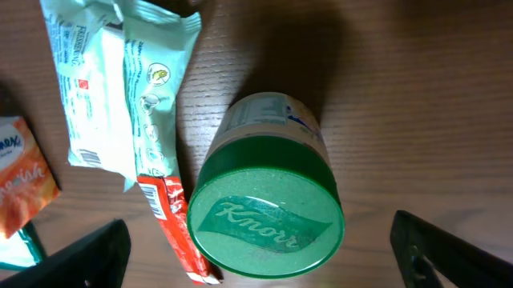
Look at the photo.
Question: How far does the hand need to go straight ahead to be even with the green cap at (x=266, y=218)?
Answer: 0.4 inches

Question: Relative to the gripper's current aim, how far over and up or down is the green cap at (x=266, y=218)?
Answer: Right 0.2 inches / up 0.0 inches

